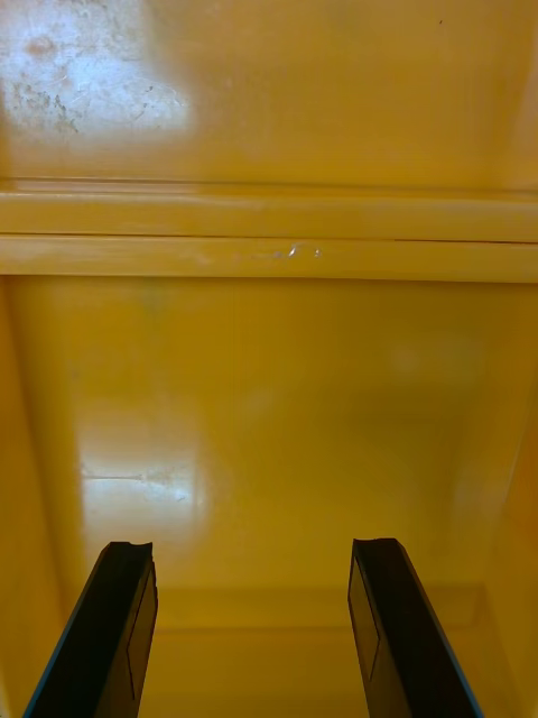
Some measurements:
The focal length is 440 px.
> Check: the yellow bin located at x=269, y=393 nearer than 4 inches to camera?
No
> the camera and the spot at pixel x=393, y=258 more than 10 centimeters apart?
Yes
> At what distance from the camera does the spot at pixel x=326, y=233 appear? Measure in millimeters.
165 millimeters
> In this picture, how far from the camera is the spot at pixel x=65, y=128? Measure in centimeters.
20.9 centimeters
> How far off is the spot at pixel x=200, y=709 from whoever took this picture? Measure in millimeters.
281 millimeters
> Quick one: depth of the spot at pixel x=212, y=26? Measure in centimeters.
19.7 centimeters
